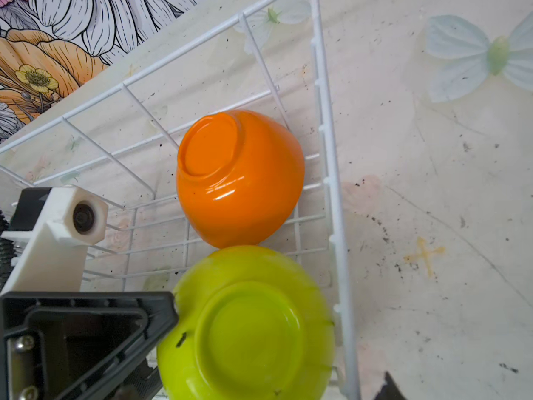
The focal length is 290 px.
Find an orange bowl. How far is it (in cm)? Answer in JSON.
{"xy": [239, 175], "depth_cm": 20.2}
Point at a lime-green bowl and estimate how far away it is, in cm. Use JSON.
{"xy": [244, 343], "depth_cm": 13.4}
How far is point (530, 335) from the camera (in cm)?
16.6
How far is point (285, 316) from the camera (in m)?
0.134
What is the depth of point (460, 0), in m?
0.243
